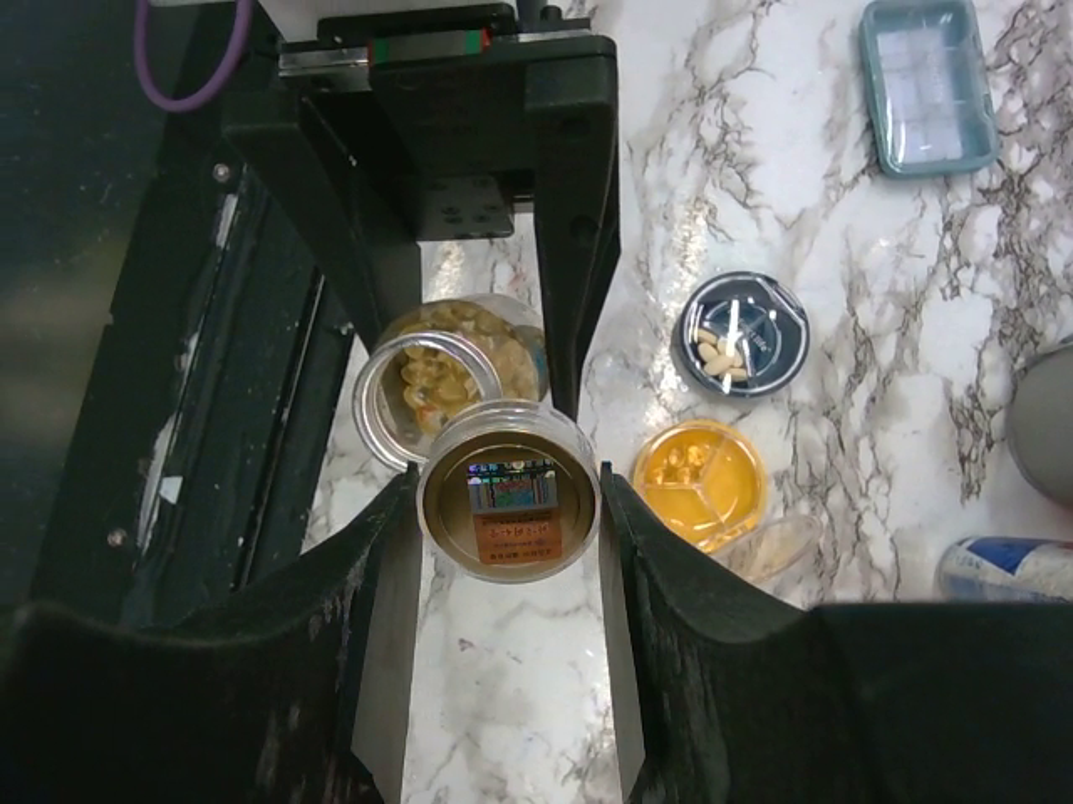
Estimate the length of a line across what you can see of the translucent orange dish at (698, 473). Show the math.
True size ~ 7.1 cm
Opposite edges: (664, 433), (746, 530)
Apparent size = sqrt((746 - 664)**2 + (530 - 433)**2) = 127 px
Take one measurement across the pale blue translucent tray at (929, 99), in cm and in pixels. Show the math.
True size ~ 7.1 cm
Opposite edges: (869, 96), (984, 75)
Apparent size = sqrt((984 - 869)**2 + (96 - 75)**2) = 117 px
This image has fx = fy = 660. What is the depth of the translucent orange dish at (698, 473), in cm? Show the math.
Depth = focal length * true size / apparent size = 660 * 7.1 / 127 = 36.9 cm
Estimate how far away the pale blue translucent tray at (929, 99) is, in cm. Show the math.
Depth = focal length * true size / apparent size = 660 * 7.1 / 117 = 40.1 cm
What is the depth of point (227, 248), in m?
0.42
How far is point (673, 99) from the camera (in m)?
0.42
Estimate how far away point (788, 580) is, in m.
0.38
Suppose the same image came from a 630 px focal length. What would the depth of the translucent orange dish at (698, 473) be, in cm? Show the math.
Depth = focal length * true size / apparent size = 630 * 7.1 / 127 = 35.2 cm
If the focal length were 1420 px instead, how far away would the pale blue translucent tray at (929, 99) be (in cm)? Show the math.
Depth = focal length * true size / apparent size = 1420 * 7.1 / 117 = 86.2 cm
